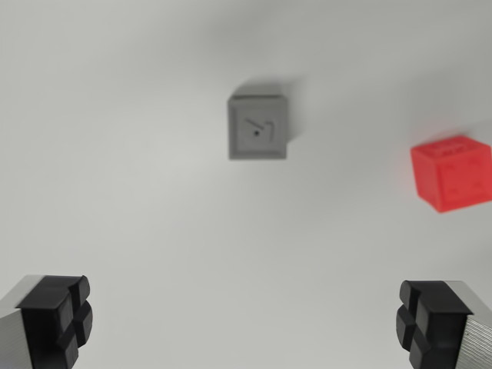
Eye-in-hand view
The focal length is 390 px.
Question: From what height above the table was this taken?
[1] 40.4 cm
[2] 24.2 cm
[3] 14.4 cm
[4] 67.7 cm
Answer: 1

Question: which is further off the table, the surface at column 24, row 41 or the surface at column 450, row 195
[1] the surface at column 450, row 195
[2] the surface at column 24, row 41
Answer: 1

